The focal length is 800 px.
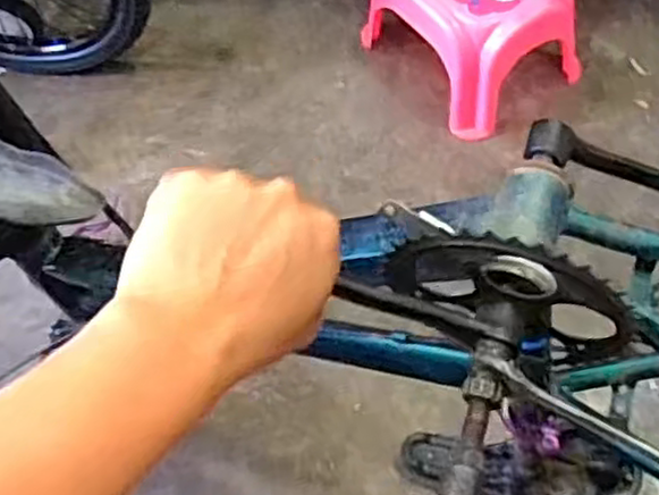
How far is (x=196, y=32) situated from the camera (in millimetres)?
1271

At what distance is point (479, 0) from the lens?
3.343ft

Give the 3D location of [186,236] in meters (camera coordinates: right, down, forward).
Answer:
(-0.062, -0.006, 0.367)

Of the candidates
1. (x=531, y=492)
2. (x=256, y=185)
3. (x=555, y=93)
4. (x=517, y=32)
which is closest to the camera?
(x=256, y=185)

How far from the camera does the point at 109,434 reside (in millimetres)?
294

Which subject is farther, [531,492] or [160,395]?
[531,492]

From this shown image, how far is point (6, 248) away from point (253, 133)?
45.2 centimetres

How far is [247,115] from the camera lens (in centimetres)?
116.0

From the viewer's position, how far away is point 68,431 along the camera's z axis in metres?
0.288

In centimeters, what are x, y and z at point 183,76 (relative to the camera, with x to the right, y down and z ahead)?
(-21.8, -26.1, 122.1)

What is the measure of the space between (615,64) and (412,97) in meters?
0.318

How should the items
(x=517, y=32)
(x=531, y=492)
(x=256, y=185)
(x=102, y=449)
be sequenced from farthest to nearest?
(x=517, y=32), (x=531, y=492), (x=256, y=185), (x=102, y=449)

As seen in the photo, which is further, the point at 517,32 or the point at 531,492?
the point at 517,32

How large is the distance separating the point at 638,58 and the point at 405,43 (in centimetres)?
36.3

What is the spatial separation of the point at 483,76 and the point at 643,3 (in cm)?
37.5

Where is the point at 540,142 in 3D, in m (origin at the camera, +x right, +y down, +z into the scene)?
(0.131, -0.065, 0.485)

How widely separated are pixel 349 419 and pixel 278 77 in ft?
1.746

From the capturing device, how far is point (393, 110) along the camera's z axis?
1.146 meters

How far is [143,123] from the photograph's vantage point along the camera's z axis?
1198 millimetres

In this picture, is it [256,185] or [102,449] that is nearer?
[102,449]

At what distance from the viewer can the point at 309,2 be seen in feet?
4.233

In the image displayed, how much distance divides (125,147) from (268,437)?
1.641 feet

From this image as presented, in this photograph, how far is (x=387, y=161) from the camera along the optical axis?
3.622 feet
